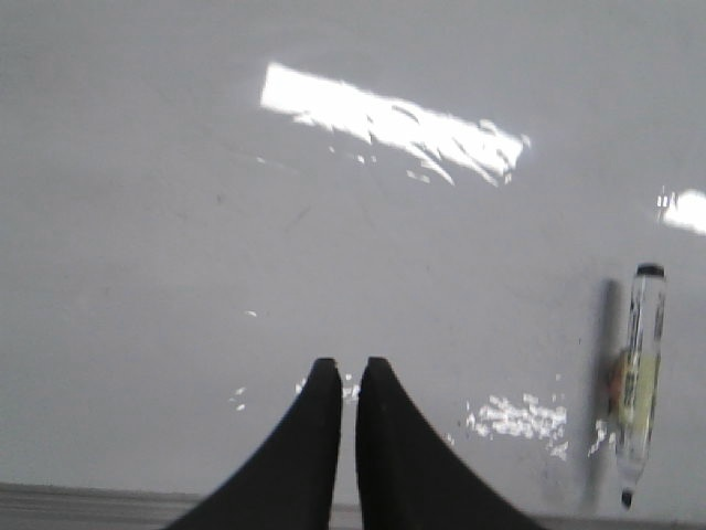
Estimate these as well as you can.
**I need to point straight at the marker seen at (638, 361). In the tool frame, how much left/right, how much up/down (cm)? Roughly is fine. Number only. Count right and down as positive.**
(16, 10)

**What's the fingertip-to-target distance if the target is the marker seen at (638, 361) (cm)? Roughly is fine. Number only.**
25

